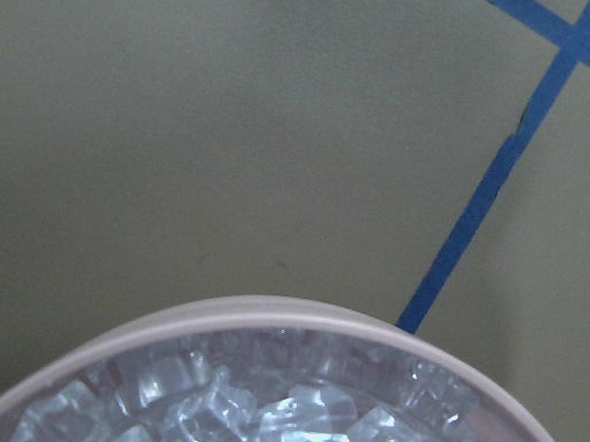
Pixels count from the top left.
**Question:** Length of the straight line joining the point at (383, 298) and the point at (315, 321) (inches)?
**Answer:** Roughly 4.3 in.

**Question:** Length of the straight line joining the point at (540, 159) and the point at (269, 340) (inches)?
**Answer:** Roughly 5.6 in.

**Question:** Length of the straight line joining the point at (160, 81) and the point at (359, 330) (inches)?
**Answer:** Roughly 5.1 in.

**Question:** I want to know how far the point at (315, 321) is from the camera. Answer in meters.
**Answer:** Roughly 0.127 m.

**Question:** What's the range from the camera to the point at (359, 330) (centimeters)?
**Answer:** Roughly 12.9 cm.

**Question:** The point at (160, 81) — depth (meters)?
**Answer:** Roughly 0.205 m.

